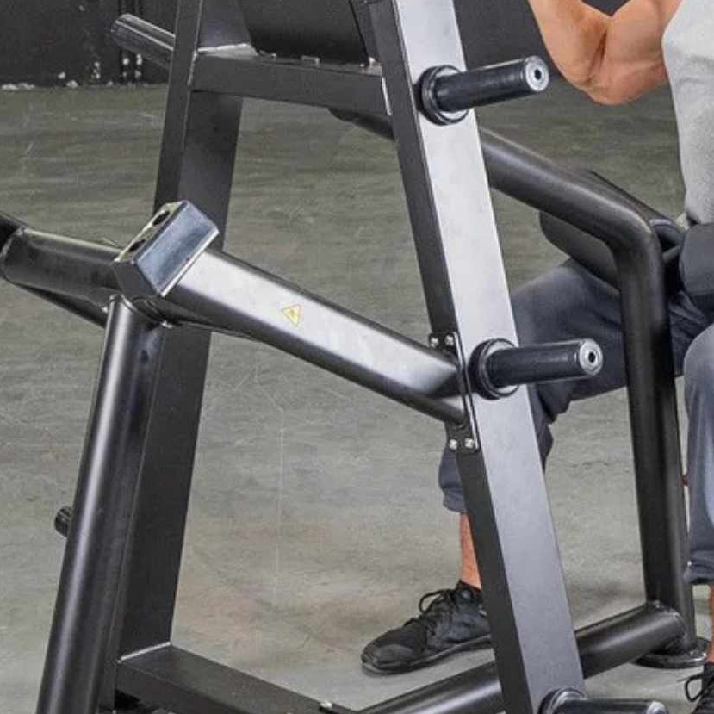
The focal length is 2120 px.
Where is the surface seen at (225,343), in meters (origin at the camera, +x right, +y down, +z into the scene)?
(-0.29, -0.03, 4.61)

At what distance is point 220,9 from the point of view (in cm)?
238

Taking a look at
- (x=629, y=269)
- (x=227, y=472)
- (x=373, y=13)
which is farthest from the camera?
(x=227, y=472)

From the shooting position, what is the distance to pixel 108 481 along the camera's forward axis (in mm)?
2125

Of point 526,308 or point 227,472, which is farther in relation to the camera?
point 227,472

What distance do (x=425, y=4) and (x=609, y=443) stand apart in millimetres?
1793

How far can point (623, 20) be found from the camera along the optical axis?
2958 mm

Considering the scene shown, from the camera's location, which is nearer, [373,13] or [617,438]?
[373,13]

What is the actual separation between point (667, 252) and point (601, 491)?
0.92 m

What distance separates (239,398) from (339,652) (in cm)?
128

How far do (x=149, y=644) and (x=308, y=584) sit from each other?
51 cm

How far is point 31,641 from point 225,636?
0.27 m

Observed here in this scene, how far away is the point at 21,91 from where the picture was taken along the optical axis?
9010 mm

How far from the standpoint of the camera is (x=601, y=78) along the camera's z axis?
9.93ft

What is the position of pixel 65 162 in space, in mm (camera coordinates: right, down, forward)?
(-969, -644, 6986)

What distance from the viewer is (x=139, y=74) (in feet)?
30.1

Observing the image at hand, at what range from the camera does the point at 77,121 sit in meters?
8.01

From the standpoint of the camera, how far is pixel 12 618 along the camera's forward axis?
304cm

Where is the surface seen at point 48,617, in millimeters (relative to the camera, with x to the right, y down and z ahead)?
(-437, 366, 3034)

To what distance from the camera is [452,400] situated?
2.17m

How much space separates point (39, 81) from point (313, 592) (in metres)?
6.39

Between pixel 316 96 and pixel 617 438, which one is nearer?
pixel 316 96

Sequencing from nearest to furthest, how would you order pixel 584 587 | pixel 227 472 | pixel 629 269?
pixel 629 269
pixel 584 587
pixel 227 472
